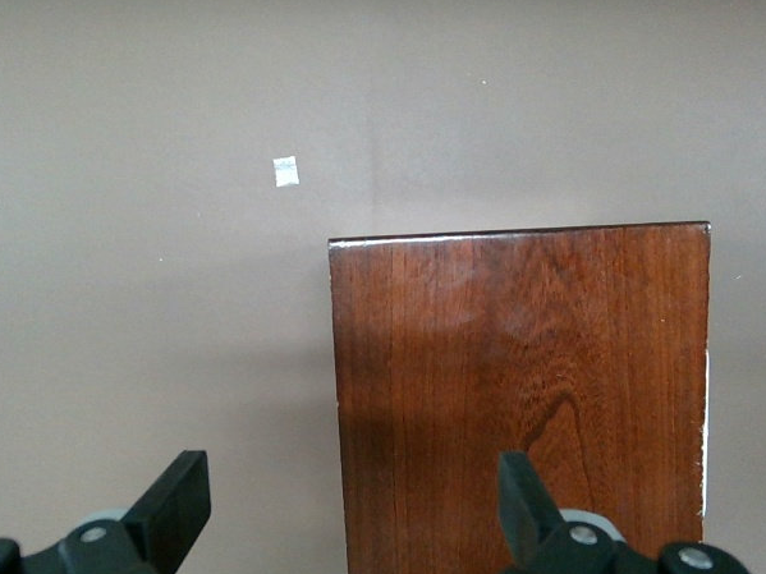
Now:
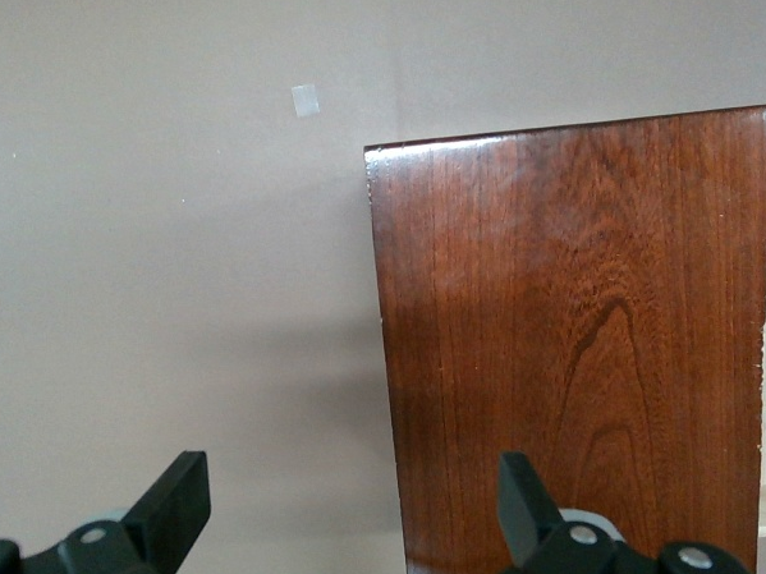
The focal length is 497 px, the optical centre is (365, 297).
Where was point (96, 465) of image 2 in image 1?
[52, 519]
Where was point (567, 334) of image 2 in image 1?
[516, 425]
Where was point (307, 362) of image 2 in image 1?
[273, 423]
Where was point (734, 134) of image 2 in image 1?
[674, 246]
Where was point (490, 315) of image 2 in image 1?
[443, 404]
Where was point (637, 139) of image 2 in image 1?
[585, 246]
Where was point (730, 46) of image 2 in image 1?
[684, 146]
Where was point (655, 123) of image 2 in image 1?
[601, 232]
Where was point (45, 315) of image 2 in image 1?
[14, 364]
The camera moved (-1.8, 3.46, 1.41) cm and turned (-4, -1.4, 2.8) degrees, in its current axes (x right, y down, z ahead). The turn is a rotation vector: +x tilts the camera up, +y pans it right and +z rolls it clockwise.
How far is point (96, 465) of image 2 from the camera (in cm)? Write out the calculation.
Same point in image 1: (52, 519)
Lens distortion: small
Corrected for the turn = (52, 519) rotated by (4, 1.4, -2.8) degrees = (87, 490)
Disparity in y = 490 - 465 = 25 px
Pixels from centre = 490 - 297 = 193 px
Depth = (focal length · move down - pixels from centre · move ahead) / disparity = (497 · 3.46 - 193 · 1.41) / 25 = (1719.62 - 272.13) / 25 = 1447.49 / 25 = 57.9 cm
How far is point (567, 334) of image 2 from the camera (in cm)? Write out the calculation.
Same point in image 1: (516, 425)
Lens distortion: small
Corrected for the turn = (516, 425) rotated by (4, 1.4, -2.8) degrees = (532, 382)
Disparity in y = 382 - 334 = 48 px
Pixels from centre = 382 - 297 = 85 px
Depth = (focal length · move down - pixels from centre · move ahead) / disparity = (497 · 3.46 - 85 · 1.41) / 48 = (1719.62 - 119.85) / 48 = 1599.77 / 48 = 33.3 cm
